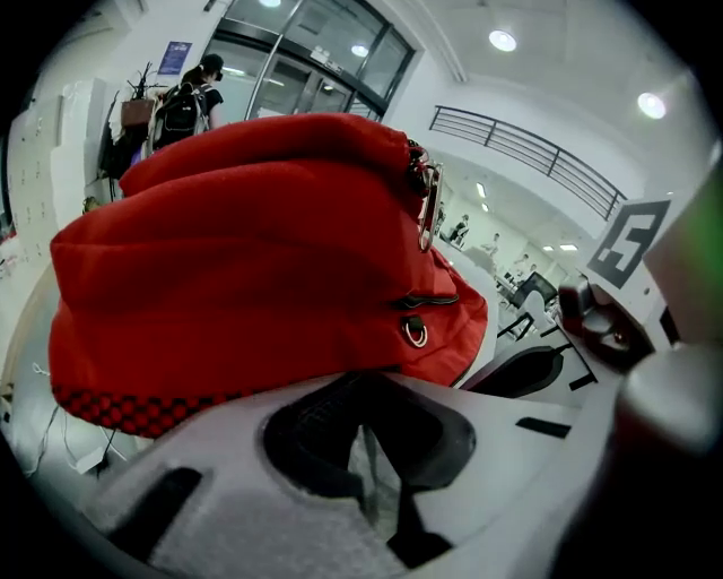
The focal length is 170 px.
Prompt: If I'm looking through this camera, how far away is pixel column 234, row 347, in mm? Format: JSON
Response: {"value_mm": 72}

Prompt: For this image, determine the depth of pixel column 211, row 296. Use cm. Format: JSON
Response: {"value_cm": 7.4}

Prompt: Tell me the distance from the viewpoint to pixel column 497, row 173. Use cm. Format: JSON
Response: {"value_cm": 265.8}

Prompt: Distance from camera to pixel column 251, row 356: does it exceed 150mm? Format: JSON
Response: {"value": false}

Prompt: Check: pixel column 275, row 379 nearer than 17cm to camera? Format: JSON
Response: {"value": true}

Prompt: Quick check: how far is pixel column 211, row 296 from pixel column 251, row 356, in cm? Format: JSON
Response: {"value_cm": 3.9}

